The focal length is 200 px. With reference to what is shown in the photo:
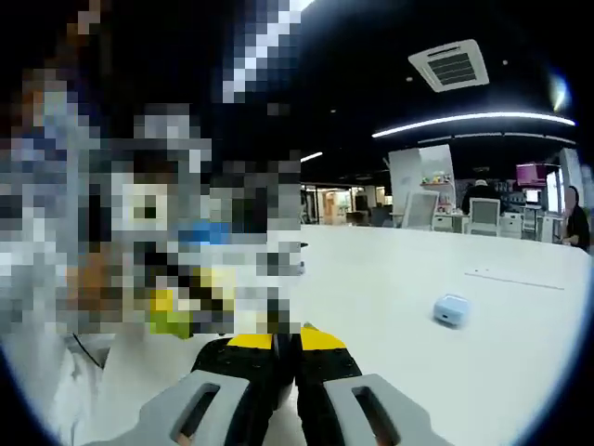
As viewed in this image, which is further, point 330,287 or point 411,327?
point 330,287

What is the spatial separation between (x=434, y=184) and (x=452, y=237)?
3234 mm

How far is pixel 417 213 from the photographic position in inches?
53.07

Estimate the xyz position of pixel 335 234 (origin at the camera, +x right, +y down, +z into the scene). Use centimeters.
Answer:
(23.2, -0.2, 96.7)

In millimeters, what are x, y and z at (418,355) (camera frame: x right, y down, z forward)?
(124, 116, 132)

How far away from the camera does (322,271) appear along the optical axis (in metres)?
0.422

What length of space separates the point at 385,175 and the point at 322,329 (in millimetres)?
5882

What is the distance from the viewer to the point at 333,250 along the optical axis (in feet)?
2.058

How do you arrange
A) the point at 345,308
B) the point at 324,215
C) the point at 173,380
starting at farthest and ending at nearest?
the point at 324,215 → the point at 345,308 → the point at 173,380

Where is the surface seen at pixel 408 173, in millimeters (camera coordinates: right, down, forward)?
(3029, -1565, 4125)

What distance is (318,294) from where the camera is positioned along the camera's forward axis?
0.313 m

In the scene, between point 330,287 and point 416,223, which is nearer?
point 330,287

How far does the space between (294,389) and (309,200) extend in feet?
17.028

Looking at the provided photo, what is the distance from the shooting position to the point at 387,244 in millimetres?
634

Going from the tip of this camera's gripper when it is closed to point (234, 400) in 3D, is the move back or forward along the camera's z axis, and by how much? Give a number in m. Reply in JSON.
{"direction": "back", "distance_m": 0.086}

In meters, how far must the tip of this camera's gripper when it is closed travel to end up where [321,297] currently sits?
0.181

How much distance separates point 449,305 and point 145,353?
36.3 cm

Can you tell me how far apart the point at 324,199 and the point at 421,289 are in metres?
5.036

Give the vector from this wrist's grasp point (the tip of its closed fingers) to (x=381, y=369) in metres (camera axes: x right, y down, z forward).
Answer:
(0.071, 0.064, 0.002)

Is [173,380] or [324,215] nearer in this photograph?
[173,380]

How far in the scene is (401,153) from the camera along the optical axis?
13.917 feet

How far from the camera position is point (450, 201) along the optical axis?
267.1 cm

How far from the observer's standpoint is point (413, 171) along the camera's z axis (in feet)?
13.064

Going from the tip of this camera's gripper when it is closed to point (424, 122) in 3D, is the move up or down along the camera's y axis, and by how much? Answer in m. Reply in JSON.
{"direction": "up", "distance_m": 2.171}

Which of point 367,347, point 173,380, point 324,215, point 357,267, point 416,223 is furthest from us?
point 324,215

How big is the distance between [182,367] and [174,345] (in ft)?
0.148

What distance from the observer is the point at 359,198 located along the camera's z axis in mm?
5098
